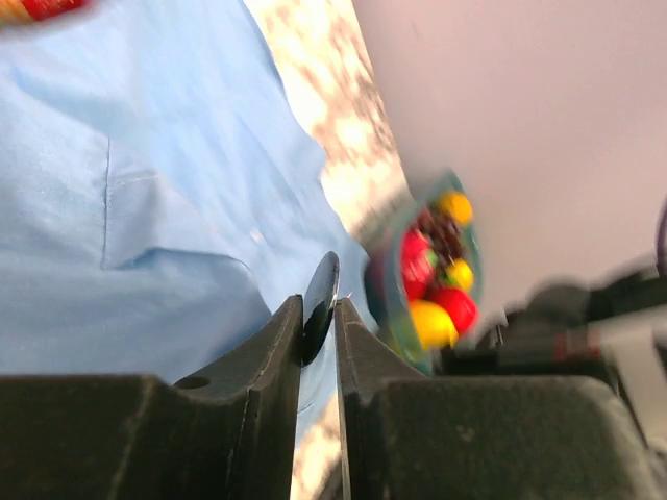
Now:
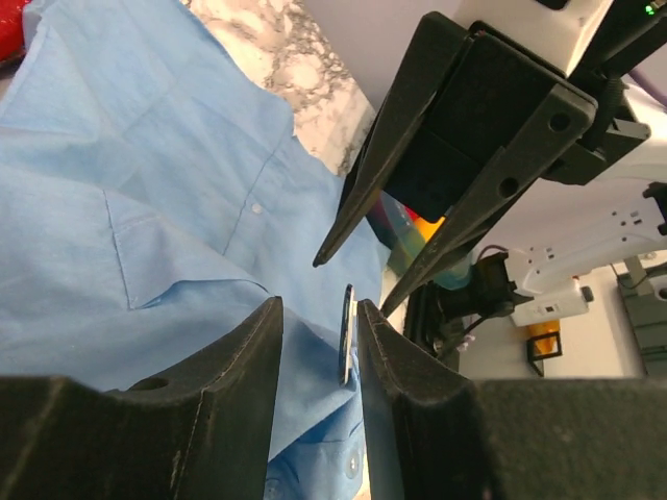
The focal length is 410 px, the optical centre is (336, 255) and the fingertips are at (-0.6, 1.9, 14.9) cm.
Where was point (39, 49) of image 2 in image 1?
[106, 18]
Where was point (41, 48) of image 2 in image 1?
[108, 18]
